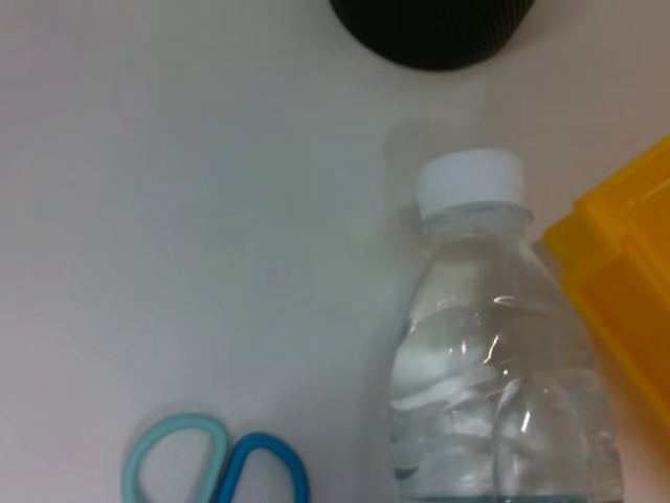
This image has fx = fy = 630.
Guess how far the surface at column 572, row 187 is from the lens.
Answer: approximately 23.0 cm
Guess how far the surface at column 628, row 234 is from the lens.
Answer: approximately 16.3 cm
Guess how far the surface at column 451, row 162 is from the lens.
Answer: approximately 17.8 cm
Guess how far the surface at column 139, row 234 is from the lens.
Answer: approximately 20.1 cm
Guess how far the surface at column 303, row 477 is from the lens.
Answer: approximately 18.6 cm
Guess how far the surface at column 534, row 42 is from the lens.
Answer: approximately 24.4 cm
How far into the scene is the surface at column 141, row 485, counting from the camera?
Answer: approximately 18.1 cm
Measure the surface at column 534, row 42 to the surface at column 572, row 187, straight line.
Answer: approximately 5.9 cm
